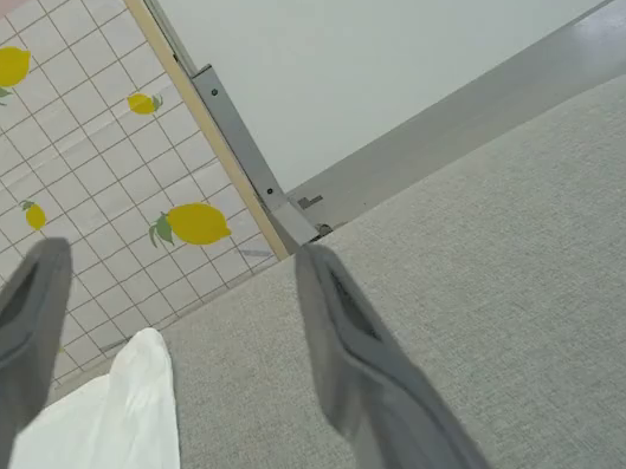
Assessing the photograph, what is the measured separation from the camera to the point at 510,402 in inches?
10.57

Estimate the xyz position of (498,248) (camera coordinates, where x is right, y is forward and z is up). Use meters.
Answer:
(0.098, 0.352, -0.007)

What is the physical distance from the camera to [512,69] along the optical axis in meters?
1.190

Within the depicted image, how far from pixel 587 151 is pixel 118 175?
61.8 centimetres

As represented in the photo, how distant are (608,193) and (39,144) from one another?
2.260 ft

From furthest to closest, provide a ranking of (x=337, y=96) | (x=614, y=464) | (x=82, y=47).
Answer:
(x=337, y=96) > (x=82, y=47) > (x=614, y=464)

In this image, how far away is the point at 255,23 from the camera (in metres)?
0.985

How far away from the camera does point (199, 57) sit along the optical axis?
0.974 metres

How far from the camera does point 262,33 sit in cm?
99.6

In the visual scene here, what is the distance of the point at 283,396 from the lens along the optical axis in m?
0.315

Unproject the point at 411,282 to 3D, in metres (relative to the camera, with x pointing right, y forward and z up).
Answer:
(0.053, 0.355, -0.027)

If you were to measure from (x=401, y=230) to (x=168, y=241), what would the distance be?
0.565 m

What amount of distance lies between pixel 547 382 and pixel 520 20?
102.1 centimetres

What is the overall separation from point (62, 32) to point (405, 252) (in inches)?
23.07

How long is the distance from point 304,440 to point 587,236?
0.583 feet

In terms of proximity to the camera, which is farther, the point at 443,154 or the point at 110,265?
the point at 443,154

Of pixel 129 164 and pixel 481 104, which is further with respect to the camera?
pixel 481 104

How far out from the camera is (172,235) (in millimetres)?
894

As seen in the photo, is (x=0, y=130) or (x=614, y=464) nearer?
(x=614, y=464)

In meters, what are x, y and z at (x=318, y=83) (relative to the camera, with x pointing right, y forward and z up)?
(0.010, 1.068, 0.273)

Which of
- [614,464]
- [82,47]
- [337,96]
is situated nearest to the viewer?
[614,464]

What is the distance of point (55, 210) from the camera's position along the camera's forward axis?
818 mm

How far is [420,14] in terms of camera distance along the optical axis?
1.078 m
